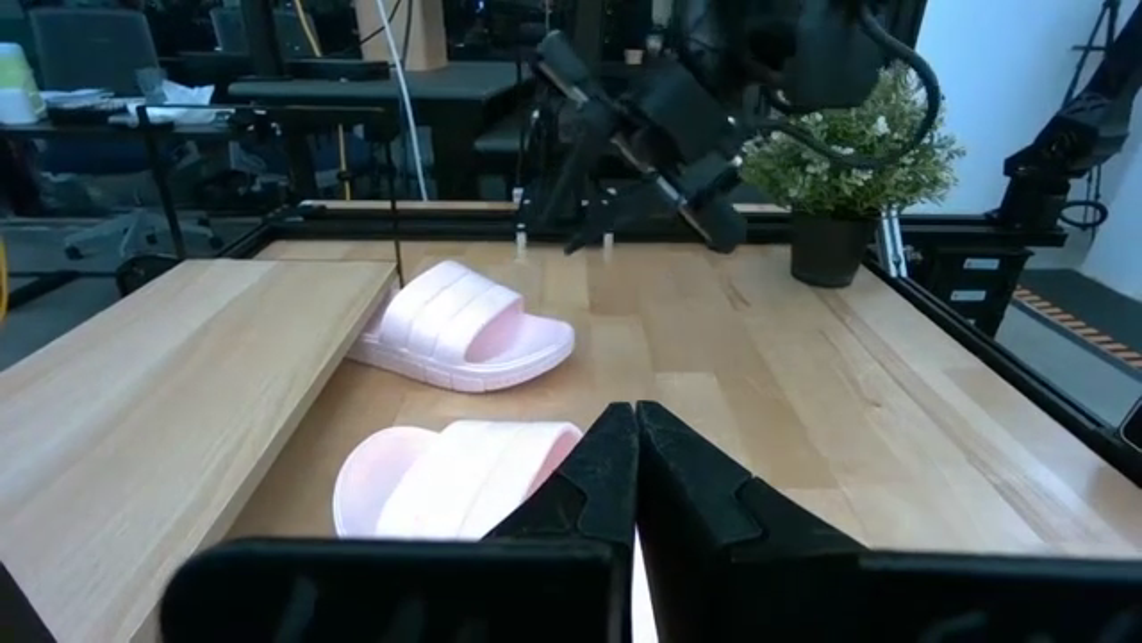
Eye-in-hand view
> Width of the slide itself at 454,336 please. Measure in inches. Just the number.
3.7
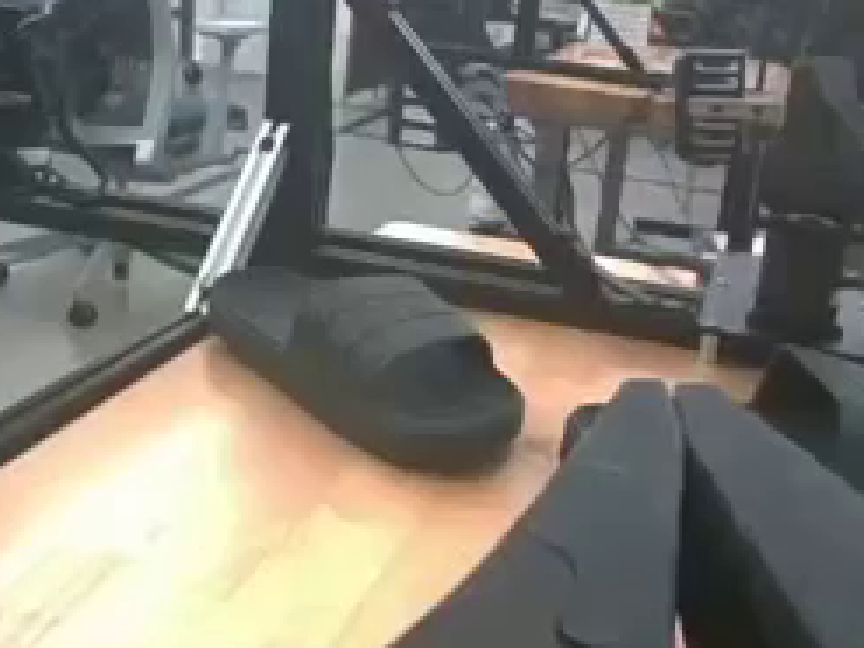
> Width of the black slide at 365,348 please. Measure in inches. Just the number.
3.5
